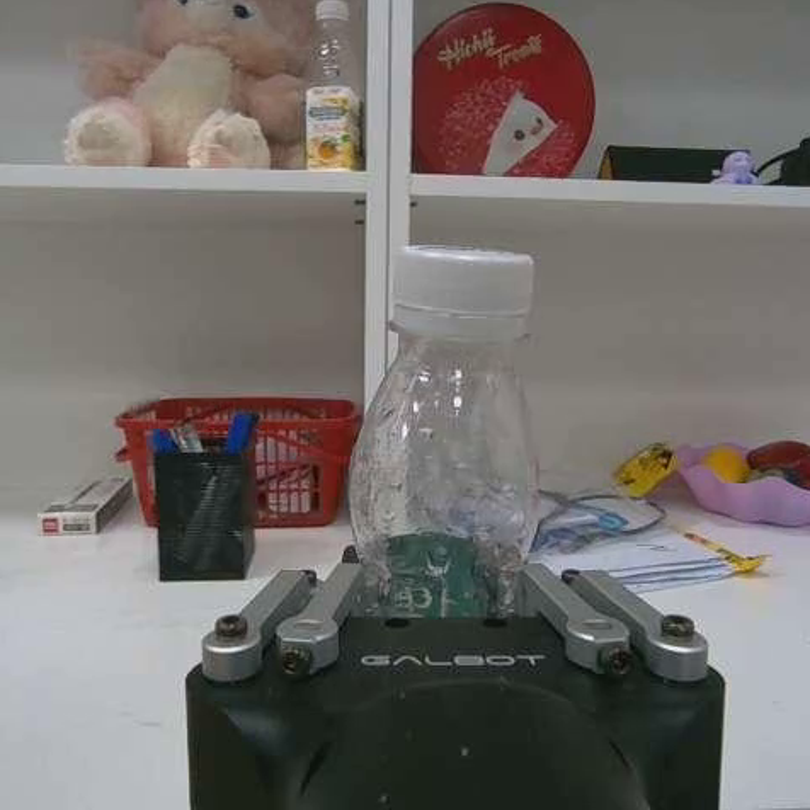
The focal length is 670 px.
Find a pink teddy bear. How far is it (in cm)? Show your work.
Position in the image: (210, 96)
Edge pixels: (84, 80), (302, 80)
Apparent span = 302 − 84 = 218 px
Actual span ≈ 21.5 cm
Depth = focal length × actual span ÷ apparent span = 670 × 21.5 ÷ 218 = 66.1 cm
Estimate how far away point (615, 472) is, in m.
0.808
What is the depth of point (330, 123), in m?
0.569
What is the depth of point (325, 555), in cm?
59.2
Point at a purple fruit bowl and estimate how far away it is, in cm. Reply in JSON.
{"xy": [776, 502], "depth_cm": 67.0}
